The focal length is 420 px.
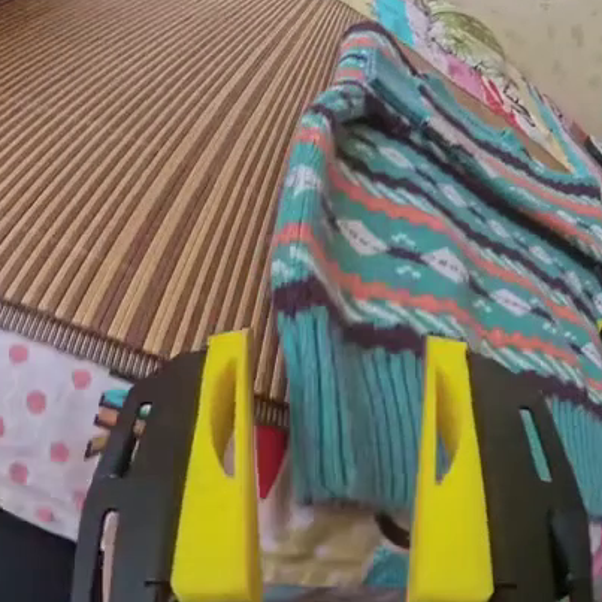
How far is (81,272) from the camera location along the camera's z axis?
230 mm

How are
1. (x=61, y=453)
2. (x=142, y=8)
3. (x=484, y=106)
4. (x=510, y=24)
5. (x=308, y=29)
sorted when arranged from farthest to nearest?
(x=510, y=24), (x=484, y=106), (x=308, y=29), (x=142, y=8), (x=61, y=453)

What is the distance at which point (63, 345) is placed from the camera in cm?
20.3

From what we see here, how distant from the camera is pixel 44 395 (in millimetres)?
189

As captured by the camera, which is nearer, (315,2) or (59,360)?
(59,360)

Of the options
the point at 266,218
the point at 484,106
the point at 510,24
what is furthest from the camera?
the point at 510,24

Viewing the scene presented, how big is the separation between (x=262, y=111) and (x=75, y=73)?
0.188m

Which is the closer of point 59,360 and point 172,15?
point 59,360

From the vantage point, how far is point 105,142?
0.300 m

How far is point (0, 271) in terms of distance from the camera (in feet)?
0.679

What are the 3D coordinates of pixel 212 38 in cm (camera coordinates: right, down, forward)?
(-11.7, -33.4, 47.9)

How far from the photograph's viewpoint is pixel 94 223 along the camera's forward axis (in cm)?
25.4

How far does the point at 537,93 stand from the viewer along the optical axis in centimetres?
161.6

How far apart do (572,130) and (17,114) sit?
6.800 feet

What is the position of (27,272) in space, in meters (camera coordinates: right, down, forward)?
(-0.156, -0.019, 0.214)

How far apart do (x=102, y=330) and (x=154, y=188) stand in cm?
12.1

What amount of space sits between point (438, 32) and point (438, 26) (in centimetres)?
6.3

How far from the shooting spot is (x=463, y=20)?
136.9 centimetres

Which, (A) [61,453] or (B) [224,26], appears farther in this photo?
(B) [224,26]

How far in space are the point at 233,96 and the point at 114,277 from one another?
0.265 meters

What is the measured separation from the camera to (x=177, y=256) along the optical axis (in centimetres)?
26.7

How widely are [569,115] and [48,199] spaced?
2.263 m

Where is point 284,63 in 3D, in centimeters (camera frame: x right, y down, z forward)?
(-2.7, -31.5, 51.6)
